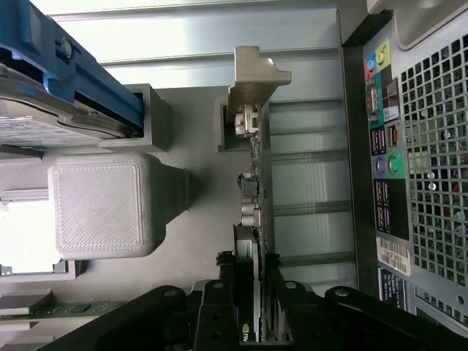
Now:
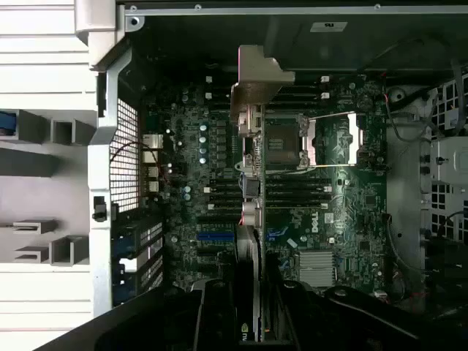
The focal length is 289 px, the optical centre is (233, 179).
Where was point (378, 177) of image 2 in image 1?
out of view
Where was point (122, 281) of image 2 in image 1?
out of view
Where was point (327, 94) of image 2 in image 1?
out of view
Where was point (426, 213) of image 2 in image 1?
out of view
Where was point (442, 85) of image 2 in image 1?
out of view
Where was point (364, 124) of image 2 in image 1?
out of view
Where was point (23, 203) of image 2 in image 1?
[142, 260]
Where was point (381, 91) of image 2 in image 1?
out of view
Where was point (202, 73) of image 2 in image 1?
out of view
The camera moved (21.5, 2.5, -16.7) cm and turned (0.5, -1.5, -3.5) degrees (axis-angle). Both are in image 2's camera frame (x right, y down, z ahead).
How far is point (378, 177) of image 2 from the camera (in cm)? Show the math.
In image 1: out of view, so can't triangulate
Depth ≈ 36.3 cm
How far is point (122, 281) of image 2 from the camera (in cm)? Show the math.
In image 1: out of view, so can't triangulate
Depth ≈ 25.7 cm
